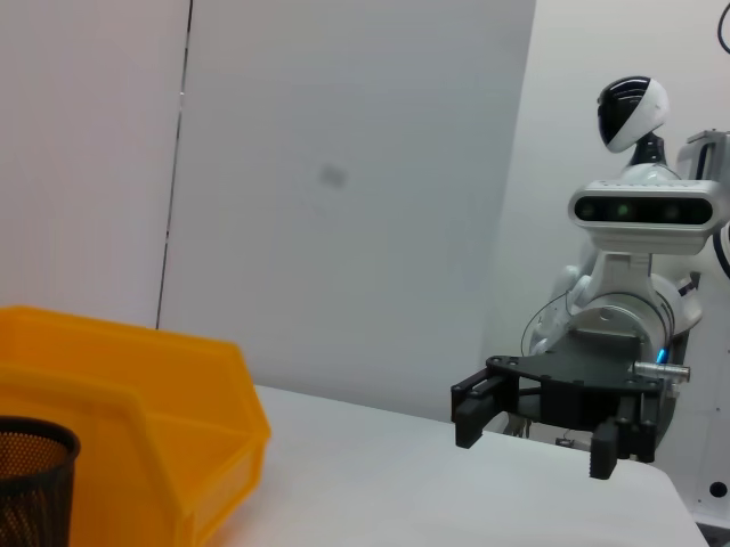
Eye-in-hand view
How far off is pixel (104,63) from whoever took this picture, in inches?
About 26.9 inches.

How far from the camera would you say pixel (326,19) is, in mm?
It's about 812 millimeters away.

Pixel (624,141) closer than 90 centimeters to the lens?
No

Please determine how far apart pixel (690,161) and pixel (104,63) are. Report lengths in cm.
It's about 173.5 centimeters.

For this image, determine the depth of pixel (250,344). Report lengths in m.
About 0.864 meters from the camera.

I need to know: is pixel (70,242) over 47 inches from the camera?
No

